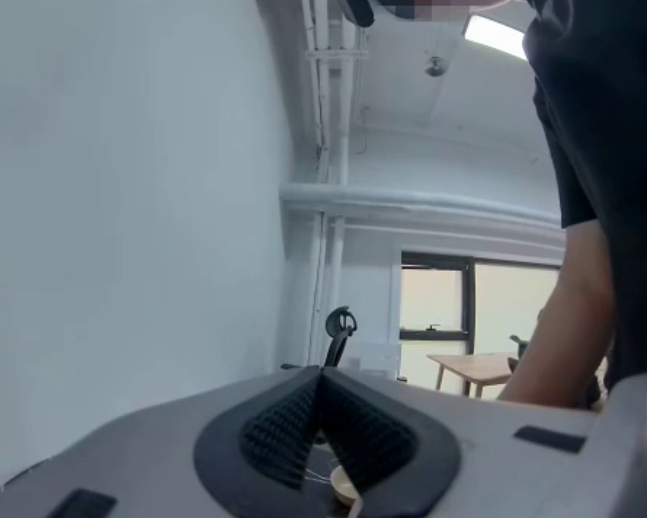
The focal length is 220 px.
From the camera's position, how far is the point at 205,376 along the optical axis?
33.69 inches

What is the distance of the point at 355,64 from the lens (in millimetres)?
1586

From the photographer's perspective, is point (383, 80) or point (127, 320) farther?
point (383, 80)

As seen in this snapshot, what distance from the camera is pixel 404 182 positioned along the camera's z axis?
2136 millimetres

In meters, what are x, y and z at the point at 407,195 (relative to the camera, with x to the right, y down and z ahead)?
(0.709, -0.532, 1.740)

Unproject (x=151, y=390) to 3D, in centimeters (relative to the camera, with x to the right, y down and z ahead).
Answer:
(-54.7, 42.3, 52.6)

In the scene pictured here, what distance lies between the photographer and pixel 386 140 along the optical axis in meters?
2.286

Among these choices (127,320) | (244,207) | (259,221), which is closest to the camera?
(127,320)

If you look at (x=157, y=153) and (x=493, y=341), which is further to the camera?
(x=493, y=341)

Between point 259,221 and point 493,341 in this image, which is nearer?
point 259,221

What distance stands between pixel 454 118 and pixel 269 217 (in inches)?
96.73

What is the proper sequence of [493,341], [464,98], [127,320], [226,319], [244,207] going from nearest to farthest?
[127,320] < [226,319] < [244,207] < [464,98] < [493,341]

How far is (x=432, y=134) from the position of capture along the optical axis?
228.0 centimetres

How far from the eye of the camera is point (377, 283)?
6.988 ft

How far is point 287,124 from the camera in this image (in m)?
1.776

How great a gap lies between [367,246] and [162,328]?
1923 mm

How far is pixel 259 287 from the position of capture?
4.967ft

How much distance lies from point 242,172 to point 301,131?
1.547m

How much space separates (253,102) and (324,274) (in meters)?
1.478

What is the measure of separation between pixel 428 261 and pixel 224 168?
88.78 inches

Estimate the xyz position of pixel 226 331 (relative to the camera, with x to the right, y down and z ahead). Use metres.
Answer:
(-0.510, 0.379, 1.058)

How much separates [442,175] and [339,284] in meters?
1.630

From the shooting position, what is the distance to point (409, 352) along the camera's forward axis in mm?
2244
